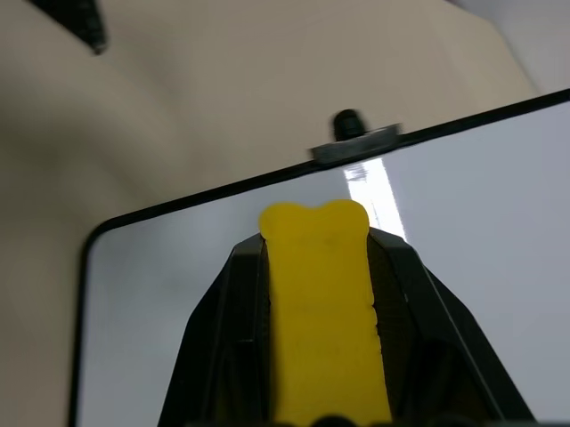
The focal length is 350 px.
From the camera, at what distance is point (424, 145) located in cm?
11.9

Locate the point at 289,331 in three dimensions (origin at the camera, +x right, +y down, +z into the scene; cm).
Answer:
(0.2, 2.7, 8.0)

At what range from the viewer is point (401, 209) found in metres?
0.11

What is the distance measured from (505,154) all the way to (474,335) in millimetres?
74

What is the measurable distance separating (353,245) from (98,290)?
0.09 meters

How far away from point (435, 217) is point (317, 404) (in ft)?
0.22

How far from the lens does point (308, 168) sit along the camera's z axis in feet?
0.41

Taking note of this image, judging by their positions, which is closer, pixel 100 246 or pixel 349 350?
pixel 349 350

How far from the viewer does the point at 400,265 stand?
78 millimetres

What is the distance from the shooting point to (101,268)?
127mm

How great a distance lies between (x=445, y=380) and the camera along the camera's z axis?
0.06m

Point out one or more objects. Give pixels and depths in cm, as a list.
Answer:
- yellow eraser (322, 302): 8.3 cm

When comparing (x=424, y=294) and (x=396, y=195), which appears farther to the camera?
(x=396, y=195)

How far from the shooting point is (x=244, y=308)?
0.07 meters

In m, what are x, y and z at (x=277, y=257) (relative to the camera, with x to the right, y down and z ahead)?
(-0.001, 0.011, 0.090)

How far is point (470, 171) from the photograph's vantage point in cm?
11.3

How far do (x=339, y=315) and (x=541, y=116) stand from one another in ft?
0.31

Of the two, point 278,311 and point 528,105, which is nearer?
point 278,311
